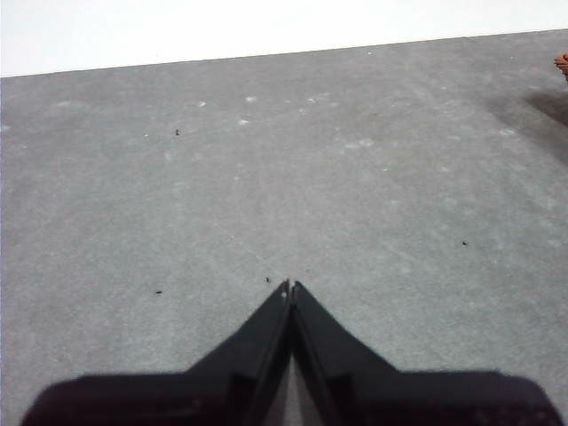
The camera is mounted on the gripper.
A straight line from the surface at (216, 208) to the surface at (59, 286) would be 12.5 cm long.
Depth comparison of the surface at (274, 238) and the surface at (542, 182): the farther is the surface at (542, 182).
The distance of the surface at (183, 212) from the surface at (542, 182) is about 31.1 cm.
The surface at (357, 325) lies at roughly 23.8 cm from the camera.
The range from the camera to the surface at (183, 212) is 33.4 cm.
The range from the camera to the surface at (216, 208) is 33.8 cm.
Seen from the camera, the surface at (59, 286) lies at a depth of 27.1 cm.
